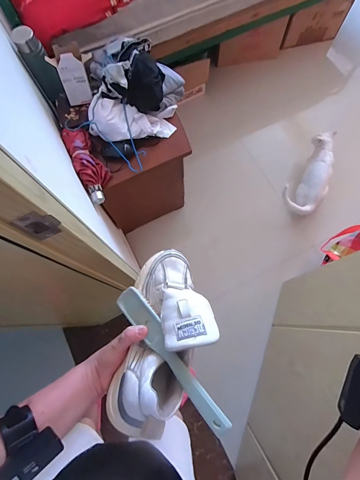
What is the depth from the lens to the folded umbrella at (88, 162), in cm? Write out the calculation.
Opposite edges: (64, 128), (104, 201)
Real span across the line of sight ≈ 26.8 cm
Apparent span = √((104 − 64)² + (201 − 128)²) = 83 px
Focal length ≈ 280 px
Depth = focal length × real span ÷ apparent span = 280 × 26.8 ÷ 83 = 90.4 cm
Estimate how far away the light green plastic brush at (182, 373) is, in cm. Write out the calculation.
Opposite edges: (123, 292), (227, 429)
Real span across the line of sight ≈ 23.8 cm
Apparent span = √((227 − 123)² + (429 − 292)²) = 172 px
Depth = focal length × real span ÷ apparent span = 280 × 23.8 ÷ 172 = 38.7 cm
